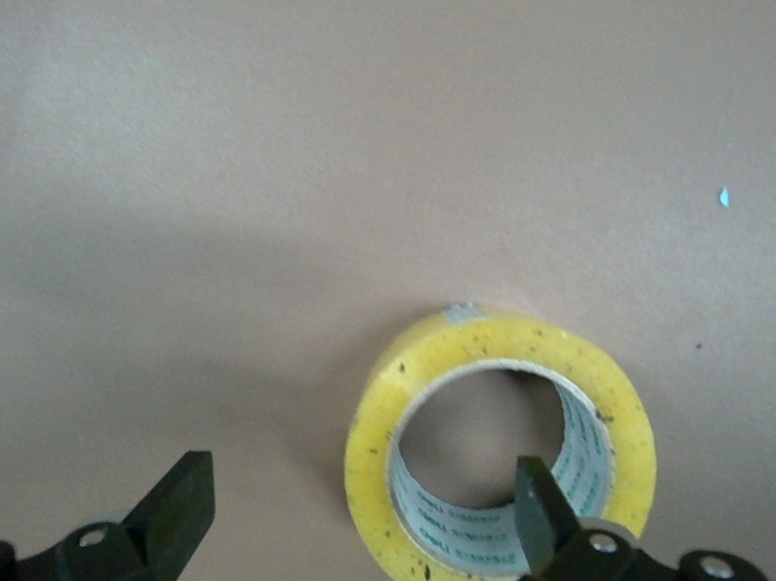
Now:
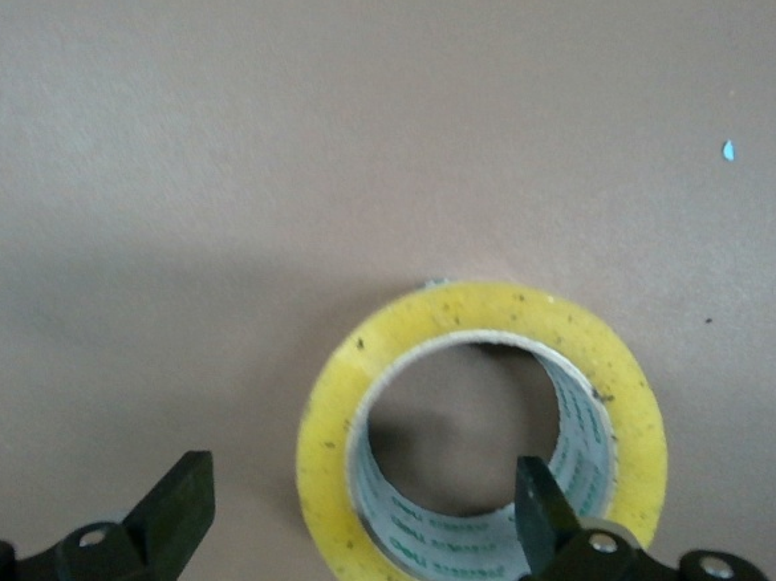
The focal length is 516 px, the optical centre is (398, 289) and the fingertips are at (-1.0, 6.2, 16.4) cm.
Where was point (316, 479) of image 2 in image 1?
[361, 479]
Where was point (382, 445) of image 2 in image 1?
[413, 448]
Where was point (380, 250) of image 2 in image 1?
[412, 275]
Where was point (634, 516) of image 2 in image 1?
[626, 517]
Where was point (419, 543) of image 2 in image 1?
[443, 532]
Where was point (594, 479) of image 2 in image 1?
[594, 484]
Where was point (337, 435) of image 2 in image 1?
[380, 443]
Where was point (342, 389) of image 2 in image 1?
[385, 405]
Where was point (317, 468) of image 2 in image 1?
[362, 470]
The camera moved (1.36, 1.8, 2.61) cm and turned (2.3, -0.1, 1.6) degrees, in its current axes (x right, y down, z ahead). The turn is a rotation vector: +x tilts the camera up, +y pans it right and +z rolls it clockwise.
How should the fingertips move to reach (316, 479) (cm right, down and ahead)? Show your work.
Same point in image 1: (361, 479)
Lens distortion: small
Without the rotation = (361, 479) rotated by (-2.3, 0.1, -1.6) degrees = (367, 504)
Disparity in x = 367 - 316 = 51 px
Pixels from centre = 367 - 398 = -31 px
Depth = (focal length * move right - pixels from centre * move ahead) / disparity = (516 * 1.36 - (-31) * 2.61) / 51 = (701.76 - (-80.91)) / 51 = 782.67 / 51 = 15.3 cm
Right of the camera = (x - centre x) * depth / focal length = (316 - 398) * 15.3 / 516 = -2.4 cm
Down from the camera = (y - centre y) * depth / focal length = (479 - 289) * 15.3 / 516 = 5.6 cm
From the fingertips = (right, down, depth) - fingertips = (-2.4, 5.6, 15.3) - (-1.0, 6.2, 16.4) = (-1.4, -0.6, -1.1) cm
Is that point where the fingertips would close? yes
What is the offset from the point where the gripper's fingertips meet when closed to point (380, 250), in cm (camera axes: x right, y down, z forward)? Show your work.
Same point in image 1: (412, 275)
Lens distortion: small
Without the rotation = (412, 275) rotated by (-2.3, 0.1, -1.6) degrees = (413, 295)
Disparity in y = 295 - 250 = 45 px
Pixels from centre = 295 - 289 = 6 px
Depth = (focal length * move down - pixels from centre * move ahead) / disparity = (516 * 1.8 - 6 * 2.61) / 45 = (928.8 - 15.66) / 45 = 913.14 / 45 = 20.3 cm
Right of the camera = (x - centre x) * depth / focal length = (380 - 398) * 20.3 / 516 = -0.7 cm
Down from the camera = (y - centre y) * depth / focal length = (250 - 289) * 20.3 / 516 = -1.5 cm
From the fingertips = (right, down, depth) - fingertips = (-0.7, -1.5, 20.3) - (-1.0, 6.2, 16.4) = (0.3, -7.7, 3.9) cm
Is that point where the fingertips would close? no
